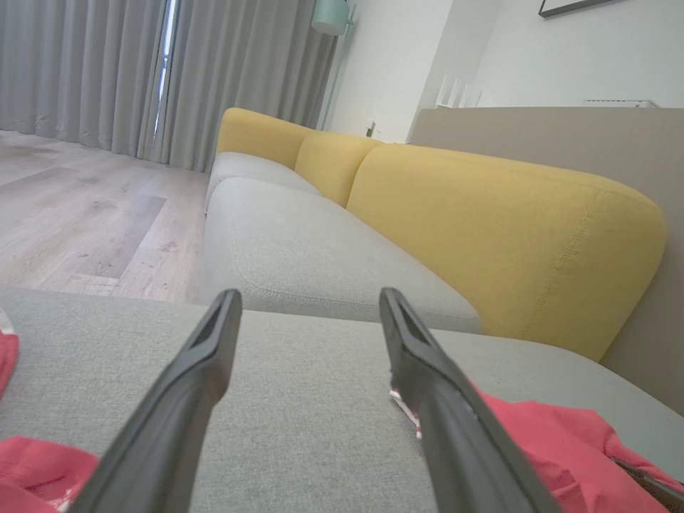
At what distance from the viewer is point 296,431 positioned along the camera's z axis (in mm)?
236

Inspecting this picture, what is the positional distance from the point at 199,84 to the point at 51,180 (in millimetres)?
1780

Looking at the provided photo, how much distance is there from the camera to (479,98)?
1.890 meters

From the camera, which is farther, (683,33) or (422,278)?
(683,33)

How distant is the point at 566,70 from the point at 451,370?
181.3 centimetres

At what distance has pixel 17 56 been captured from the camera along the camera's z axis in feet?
8.275

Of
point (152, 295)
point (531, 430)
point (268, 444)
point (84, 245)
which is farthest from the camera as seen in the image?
point (84, 245)

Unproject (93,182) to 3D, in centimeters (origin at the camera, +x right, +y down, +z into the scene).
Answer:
(-149.4, -45.4, 196.3)

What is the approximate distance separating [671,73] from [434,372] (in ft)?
5.155

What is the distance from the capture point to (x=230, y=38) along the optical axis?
3.050 metres

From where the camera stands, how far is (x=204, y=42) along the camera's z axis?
2988 mm

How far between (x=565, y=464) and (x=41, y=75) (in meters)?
3.924

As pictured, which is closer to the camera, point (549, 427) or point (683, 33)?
point (549, 427)

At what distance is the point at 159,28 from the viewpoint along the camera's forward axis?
2845mm

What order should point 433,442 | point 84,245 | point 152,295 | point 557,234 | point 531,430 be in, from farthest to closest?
point 84,245 → point 152,295 → point 557,234 → point 531,430 → point 433,442

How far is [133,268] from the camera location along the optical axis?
1.140m

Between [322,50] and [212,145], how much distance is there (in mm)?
1372

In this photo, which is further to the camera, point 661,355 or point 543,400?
point 661,355

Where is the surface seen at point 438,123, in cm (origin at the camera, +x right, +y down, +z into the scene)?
(45.3, -63.0, 172.6)

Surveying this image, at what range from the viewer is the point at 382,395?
1.002 ft

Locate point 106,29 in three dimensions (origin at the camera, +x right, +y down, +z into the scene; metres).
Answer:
(-1.944, -1.892, 2.710)

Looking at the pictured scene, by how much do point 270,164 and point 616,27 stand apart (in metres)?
1.751

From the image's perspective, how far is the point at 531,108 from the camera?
125.2 centimetres
